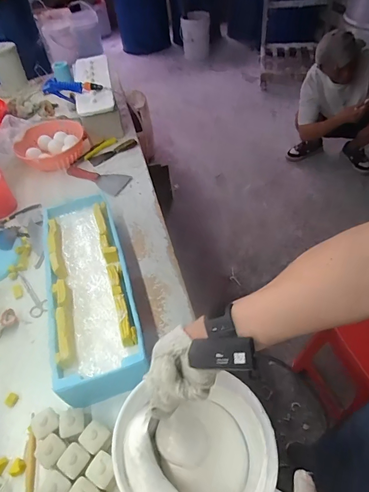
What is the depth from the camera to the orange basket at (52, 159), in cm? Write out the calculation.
Edge pixels: (13, 146), (86, 146)
Real size across the line of sight ≈ 24.7 cm
Size in pixels = 86 − 13 = 73 px
Focal length ≈ 340 px
Depth = focal length × real size / size in pixels = 340 × 24.7 / 73 = 115.0 cm
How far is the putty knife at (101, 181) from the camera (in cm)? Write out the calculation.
Edge pixels: (66, 170), (129, 183)
Real size across the line of sight ≈ 20.4 cm
Size in pixels = √((129 − 66)² + (183 − 170)²) = 64 px
Depth = focal length × real size / size in pixels = 340 × 20.4 / 64 = 108.4 cm
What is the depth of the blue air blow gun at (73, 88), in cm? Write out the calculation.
Edge pixels: (45, 82), (102, 89)
Real size across the line of sight ≈ 20.5 cm
Size in pixels = √((102 − 45)² + (89 − 82)²) = 57 px
Depth = focal length × real size / size in pixels = 340 × 20.5 / 57 = 122.3 cm
